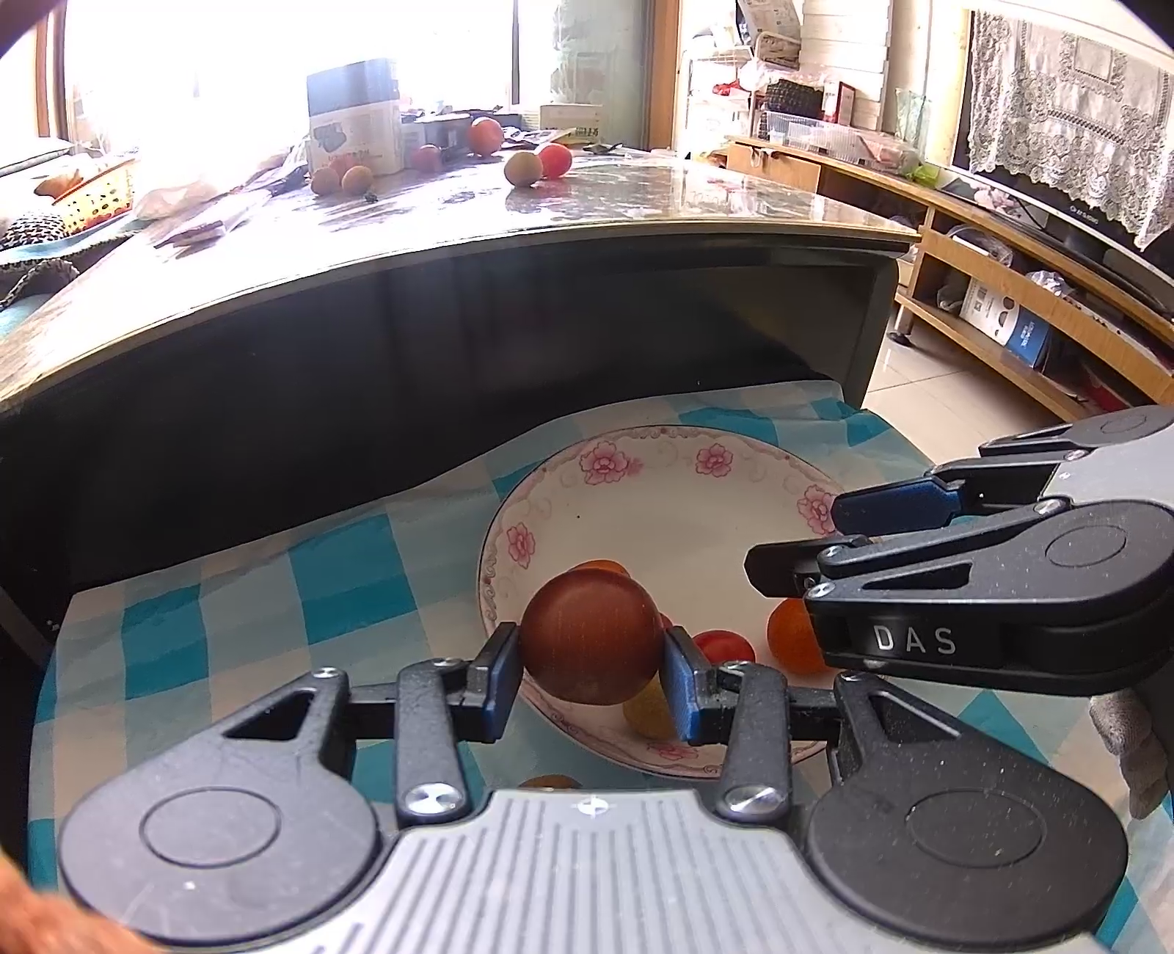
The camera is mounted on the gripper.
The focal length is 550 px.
> From the dark red plum at pixel x=591, y=635 to the yellowish fruit at pixel x=646, y=712: what is the 3D move in camera-relative left/right, up/down and forward/back? Answer in cm. Use signs: + is right and down and forward. Answer in JSON.
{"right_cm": 2.0, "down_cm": 4.1, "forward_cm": 5.1}
> Is the dark red plum less than 2 cm wide? Answer in JSON.
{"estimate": false}
